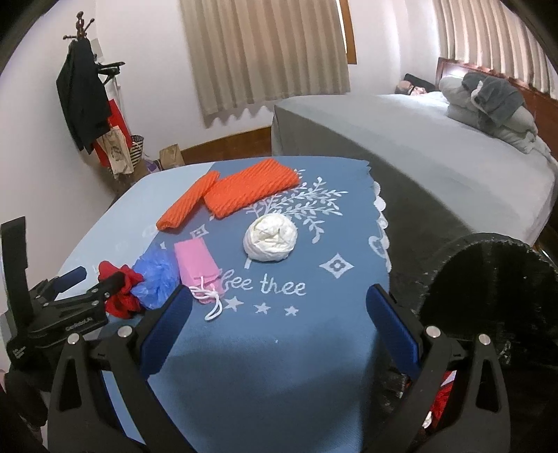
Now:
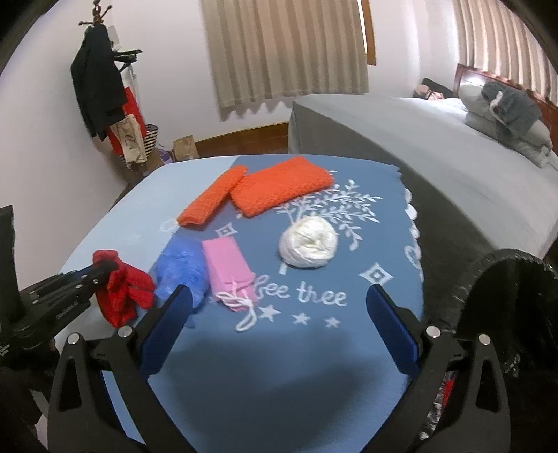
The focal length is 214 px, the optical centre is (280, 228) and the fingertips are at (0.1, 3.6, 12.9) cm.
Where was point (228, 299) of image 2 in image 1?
[197, 292]
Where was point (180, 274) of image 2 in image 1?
[154, 272]
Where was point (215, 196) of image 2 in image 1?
[189, 201]
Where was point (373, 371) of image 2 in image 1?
[337, 359]
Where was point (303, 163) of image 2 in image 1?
[273, 164]
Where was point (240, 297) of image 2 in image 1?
[207, 289]
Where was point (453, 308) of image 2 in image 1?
[415, 294]
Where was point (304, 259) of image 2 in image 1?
[264, 252]
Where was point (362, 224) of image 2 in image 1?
[325, 218]
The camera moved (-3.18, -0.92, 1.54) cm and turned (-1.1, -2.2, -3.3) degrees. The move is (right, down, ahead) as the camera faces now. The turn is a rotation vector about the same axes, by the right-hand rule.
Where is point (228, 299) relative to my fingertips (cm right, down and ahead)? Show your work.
In image 1: (197, 292)
Lens distortion: too large to triangulate
Depth ≈ 17.8 cm
Right of the camera ≈ -4.5 cm
Down from the camera ≈ 6.2 cm
Offset = (right, down, depth) − fingertips = (-4.5, 6.2, 17.8) − (0.1, 3.6, 12.9) = (-4.6, 2.6, 4.9) cm
Is that point where the fingertips would close? no
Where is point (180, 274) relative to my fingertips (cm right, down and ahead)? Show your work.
In image 1: (154, 272)
Lens distortion: too large to triangulate
Depth ≈ 17.4 cm
Right of the camera ≈ -8.9 cm
Down from the camera ≈ 4.2 cm
Offset = (right, down, depth) − fingertips = (-8.9, 4.2, 17.4) − (0.1, 3.6, 12.9) = (-9.0, 0.6, 4.5) cm
Is that point where the fingertips would close? no
